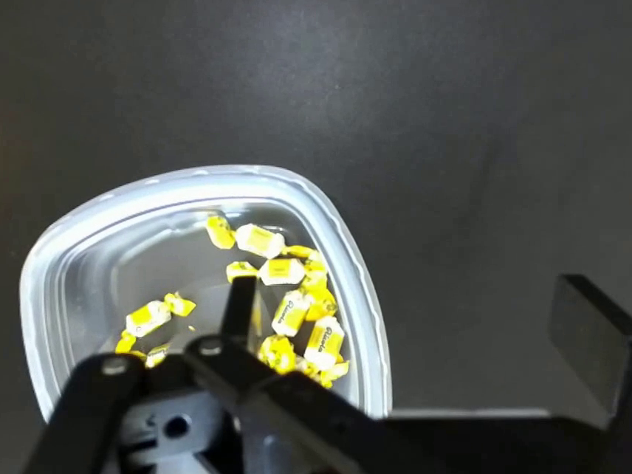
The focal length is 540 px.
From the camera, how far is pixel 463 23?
0.287 meters

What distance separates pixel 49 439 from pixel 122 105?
263 mm

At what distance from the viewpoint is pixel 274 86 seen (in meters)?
0.303

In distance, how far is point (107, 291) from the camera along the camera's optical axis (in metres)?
0.304

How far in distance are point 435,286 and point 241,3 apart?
19.0 cm

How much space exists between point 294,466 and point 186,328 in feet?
0.733

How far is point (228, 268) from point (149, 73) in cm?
12.2

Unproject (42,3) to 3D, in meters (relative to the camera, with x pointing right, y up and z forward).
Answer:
(-0.159, 0.136, 0.316)

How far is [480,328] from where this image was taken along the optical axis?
0.992ft

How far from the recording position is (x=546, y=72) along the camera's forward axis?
0.284 metres

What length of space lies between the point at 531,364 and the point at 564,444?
228mm

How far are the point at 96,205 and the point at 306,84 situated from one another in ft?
0.422

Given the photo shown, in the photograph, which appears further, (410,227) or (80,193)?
(80,193)

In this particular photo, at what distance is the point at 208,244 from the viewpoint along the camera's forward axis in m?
0.299

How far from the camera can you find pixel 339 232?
0.252 metres

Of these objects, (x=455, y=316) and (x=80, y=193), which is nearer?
(x=455, y=316)

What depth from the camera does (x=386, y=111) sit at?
0.972 feet

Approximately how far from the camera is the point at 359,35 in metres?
0.294

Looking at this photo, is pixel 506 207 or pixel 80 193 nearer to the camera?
pixel 506 207

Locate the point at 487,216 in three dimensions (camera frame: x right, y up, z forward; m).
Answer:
(0.093, 0.011, 0.295)

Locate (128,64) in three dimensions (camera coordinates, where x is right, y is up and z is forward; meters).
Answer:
(-0.108, 0.099, 0.313)
